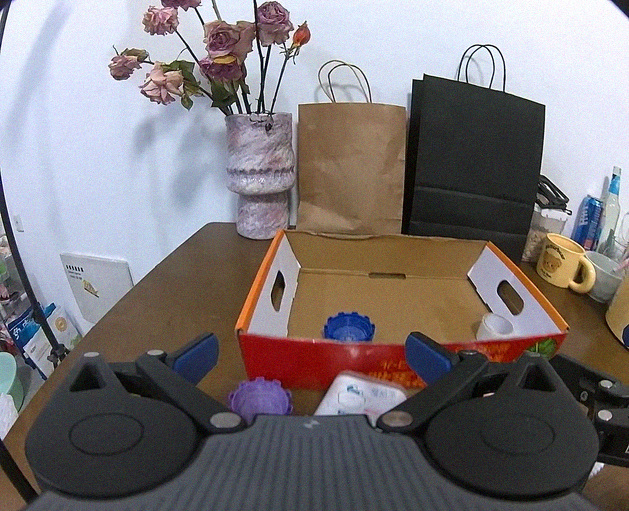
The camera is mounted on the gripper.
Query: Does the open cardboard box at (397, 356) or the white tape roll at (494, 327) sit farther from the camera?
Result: The more distant is the white tape roll.
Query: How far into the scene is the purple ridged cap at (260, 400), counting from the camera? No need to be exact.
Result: Estimated at 225 millimetres.
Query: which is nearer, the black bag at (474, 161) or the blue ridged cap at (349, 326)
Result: The blue ridged cap, it seems.
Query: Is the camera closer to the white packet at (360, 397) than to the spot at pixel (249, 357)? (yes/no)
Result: yes
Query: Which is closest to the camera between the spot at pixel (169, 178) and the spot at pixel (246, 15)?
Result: The spot at pixel (246, 15) is closest.
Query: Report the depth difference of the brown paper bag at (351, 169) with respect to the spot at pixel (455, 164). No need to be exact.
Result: I'd say 78 millimetres.
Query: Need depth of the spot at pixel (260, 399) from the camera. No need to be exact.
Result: Depth: 226 millimetres.
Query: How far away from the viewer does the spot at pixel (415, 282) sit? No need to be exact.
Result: Its depth is about 434 millimetres.
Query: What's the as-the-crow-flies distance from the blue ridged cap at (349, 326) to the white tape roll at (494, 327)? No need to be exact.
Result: It's about 187 millimetres.
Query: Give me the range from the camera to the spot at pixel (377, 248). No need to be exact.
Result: The spot at pixel (377, 248) sits about 432 millimetres away.
